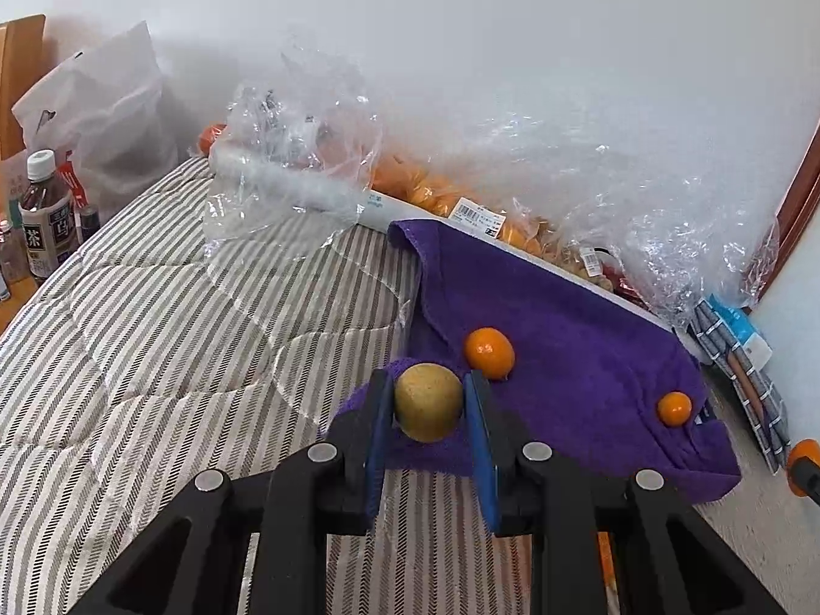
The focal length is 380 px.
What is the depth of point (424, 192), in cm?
41.6
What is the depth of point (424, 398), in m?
0.109
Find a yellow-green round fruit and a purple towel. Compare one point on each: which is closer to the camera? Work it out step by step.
Yellow-green round fruit: at (428, 401), depth ≈ 10.9 cm
Purple towel: at (567, 350), depth ≈ 31.6 cm
Depths: 10.9 < 31.6
Closer to the camera: yellow-green round fruit
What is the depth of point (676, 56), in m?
0.376
